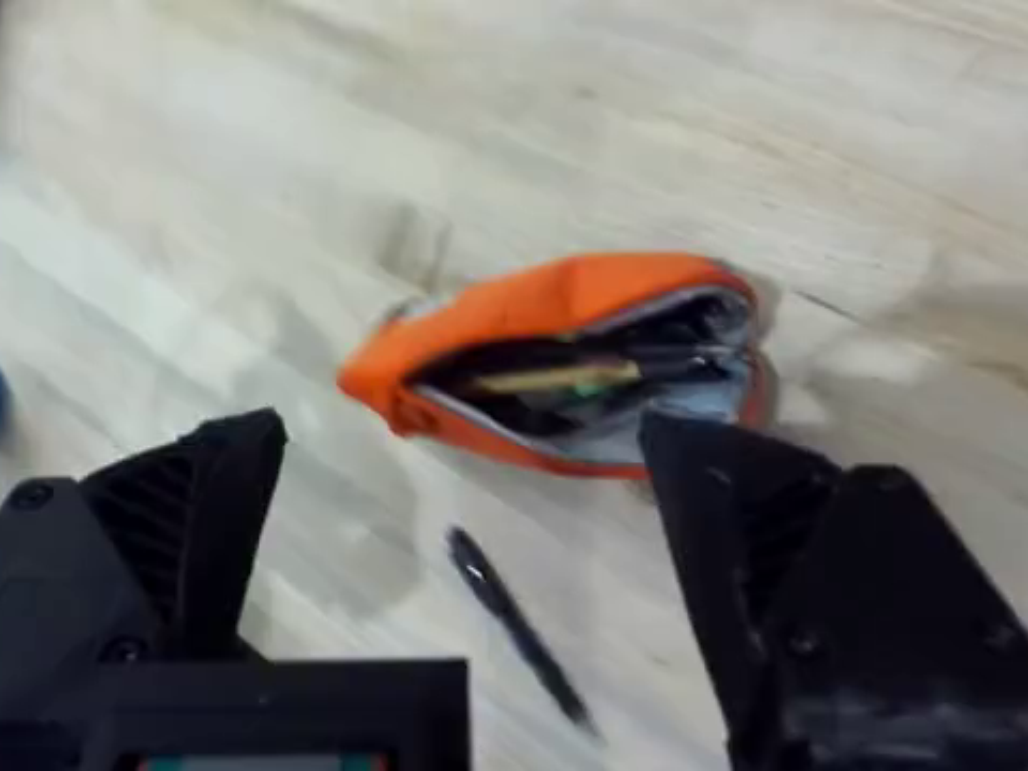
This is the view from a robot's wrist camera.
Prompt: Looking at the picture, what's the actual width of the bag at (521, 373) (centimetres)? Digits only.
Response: 10.1

